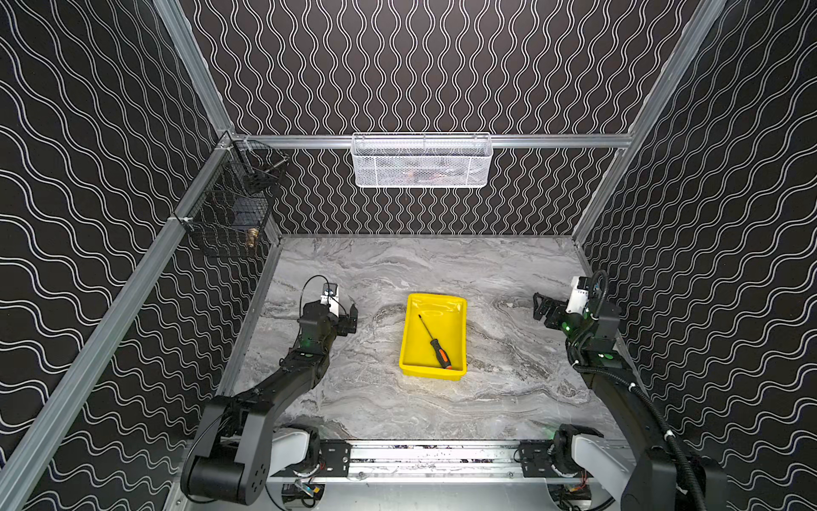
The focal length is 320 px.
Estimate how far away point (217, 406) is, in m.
0.447
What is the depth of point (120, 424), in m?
0.597
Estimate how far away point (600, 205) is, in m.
1.116
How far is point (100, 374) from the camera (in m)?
0.520
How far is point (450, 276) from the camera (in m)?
1.113
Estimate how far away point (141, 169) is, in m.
0.642
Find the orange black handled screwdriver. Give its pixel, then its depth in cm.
(443, 356), 89.3 cm
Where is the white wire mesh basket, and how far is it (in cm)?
(433, 160), 61.5 cm
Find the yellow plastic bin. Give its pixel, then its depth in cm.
(445, 317), 100.7 cm
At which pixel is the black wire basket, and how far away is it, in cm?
(228, 216), 95.4 cm
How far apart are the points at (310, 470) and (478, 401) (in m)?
0.439
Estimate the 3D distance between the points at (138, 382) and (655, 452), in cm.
90.3
